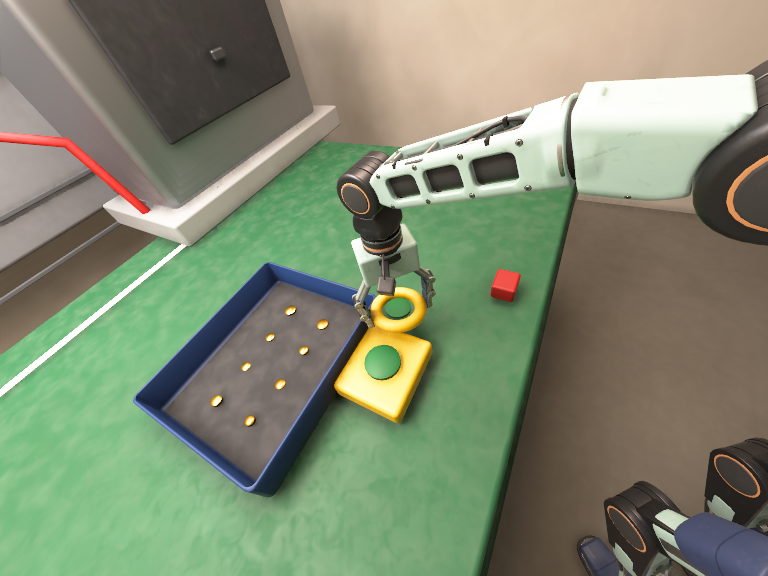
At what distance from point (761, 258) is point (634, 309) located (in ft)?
2.301

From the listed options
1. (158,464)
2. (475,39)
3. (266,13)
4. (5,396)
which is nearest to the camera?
(158,464)

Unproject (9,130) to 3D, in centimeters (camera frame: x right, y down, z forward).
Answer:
(-130.4, -54.9, 104.9)

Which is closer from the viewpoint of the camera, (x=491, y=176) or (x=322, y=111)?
(x=491, y=176)

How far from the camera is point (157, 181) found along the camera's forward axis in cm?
94.6

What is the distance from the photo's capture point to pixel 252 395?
61.7cm

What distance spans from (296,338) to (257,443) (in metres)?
0.221

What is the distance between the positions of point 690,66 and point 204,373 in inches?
85.40

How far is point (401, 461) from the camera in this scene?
503 mm

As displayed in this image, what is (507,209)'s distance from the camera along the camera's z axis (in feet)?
2.869

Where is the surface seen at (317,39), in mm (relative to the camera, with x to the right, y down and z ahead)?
(-432, -1616, 1958)

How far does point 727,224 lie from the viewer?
0.193 meters

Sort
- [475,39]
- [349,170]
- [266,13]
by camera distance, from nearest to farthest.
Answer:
[349,170] → [266,13] → [475,39]

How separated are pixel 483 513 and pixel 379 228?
17.33 inches

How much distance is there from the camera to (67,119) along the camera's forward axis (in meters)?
0.890

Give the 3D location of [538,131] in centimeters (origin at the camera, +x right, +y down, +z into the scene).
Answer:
(11.5, -11.7, 22.5)

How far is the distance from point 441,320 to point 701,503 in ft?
3.518

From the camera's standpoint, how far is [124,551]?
0.486m

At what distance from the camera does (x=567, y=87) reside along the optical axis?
1.548 metres

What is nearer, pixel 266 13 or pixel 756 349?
pixel 266 13

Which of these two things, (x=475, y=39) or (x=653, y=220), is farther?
(x=653, y=220)

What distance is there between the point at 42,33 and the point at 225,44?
461 mm

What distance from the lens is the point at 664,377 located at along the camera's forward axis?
3.860 ft
